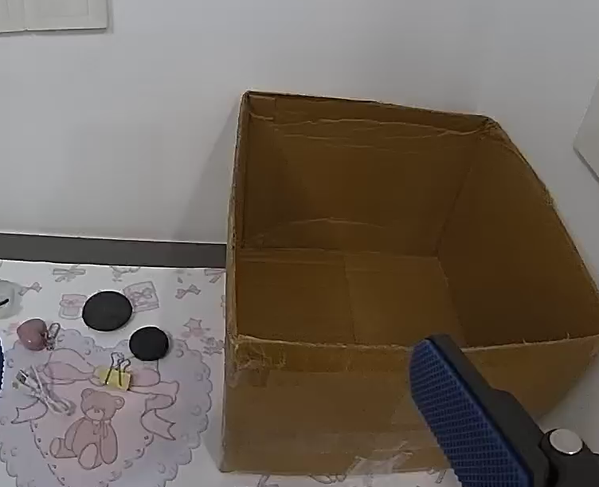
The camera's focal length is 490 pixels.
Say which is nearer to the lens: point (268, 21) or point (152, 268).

point (268, 21)

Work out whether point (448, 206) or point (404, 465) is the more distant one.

point (448, 206)

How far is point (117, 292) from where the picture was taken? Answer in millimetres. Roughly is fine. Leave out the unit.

541

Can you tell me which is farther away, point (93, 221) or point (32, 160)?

point (93, 221)

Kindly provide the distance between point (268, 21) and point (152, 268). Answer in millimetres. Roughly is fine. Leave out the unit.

320

